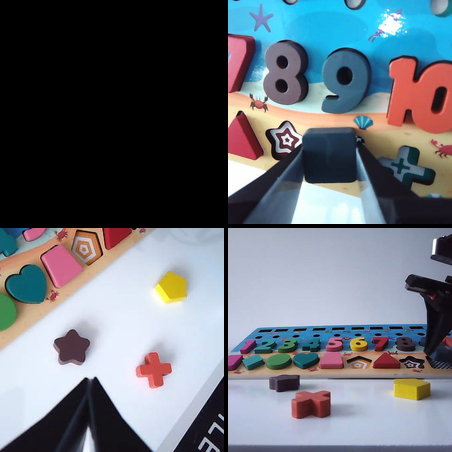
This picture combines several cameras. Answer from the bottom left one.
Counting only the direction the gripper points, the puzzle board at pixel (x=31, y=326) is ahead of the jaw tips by 13.7 cm.
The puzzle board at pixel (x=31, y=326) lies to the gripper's left.
